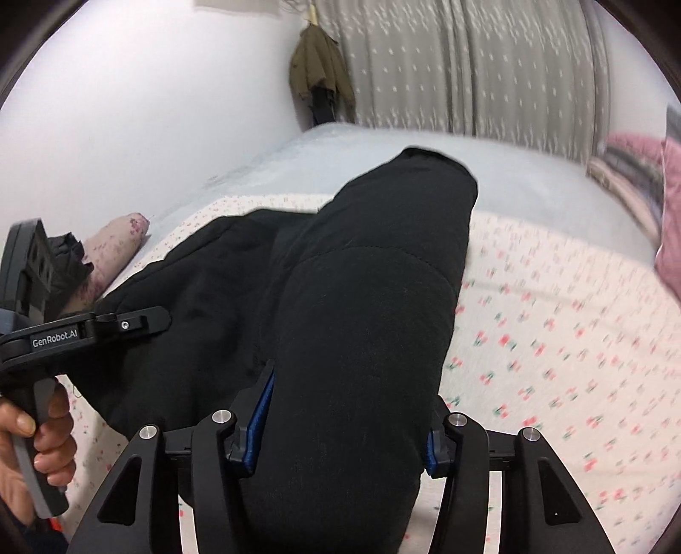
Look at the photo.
the spot at [494, 215]/the spot at [346, 473] closer to camera = the spot at [346, 473]
the spot at [561, 220]/the spot at [184, 350] closer to camera = the spot at [184, 350]
the spot at [381, 376]/the spot at [231, 101] closer to camera = the spot at [381, 376]
camera-to-spot at [341, 466] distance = 6.2 cm
line length the spot at [346, 473] to the spot at [494, 215] = 43.8 cm
